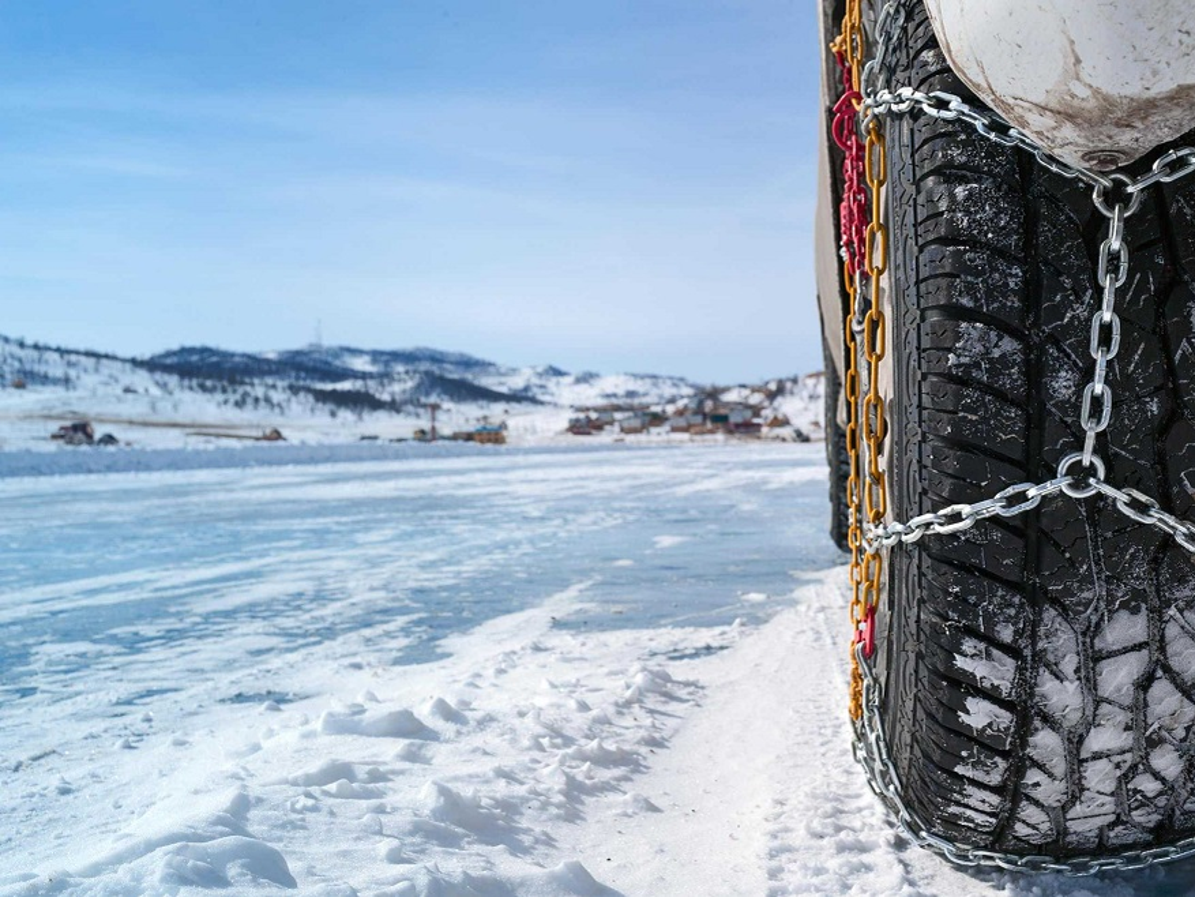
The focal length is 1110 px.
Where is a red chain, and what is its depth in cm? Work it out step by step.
Location: (852, 173)
Endpoints: (844, 53), (852, 291)
Size in the image = √((852 - 844)² + (291 - 53)²) = 238 px
True size ≈ 14.9 cm
Depth = focal length × true size / size in the image = 1110 × 14.9 / 238 = 69.5 cm
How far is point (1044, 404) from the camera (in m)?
0.55
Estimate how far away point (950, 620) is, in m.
0.58
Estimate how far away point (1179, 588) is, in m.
0.56
